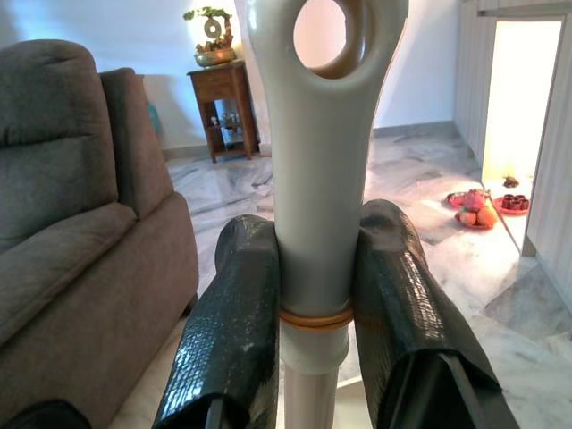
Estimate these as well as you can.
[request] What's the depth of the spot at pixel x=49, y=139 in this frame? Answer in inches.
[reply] 32.7 in
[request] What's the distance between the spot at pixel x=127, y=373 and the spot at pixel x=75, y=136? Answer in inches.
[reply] 23.1 in
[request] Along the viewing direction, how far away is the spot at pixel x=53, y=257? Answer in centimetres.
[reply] 76.7 cm
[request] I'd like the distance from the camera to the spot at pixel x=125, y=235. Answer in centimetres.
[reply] 90.4 cm
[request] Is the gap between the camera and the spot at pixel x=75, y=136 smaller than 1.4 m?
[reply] Yes
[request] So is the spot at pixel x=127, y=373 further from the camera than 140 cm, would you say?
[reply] No
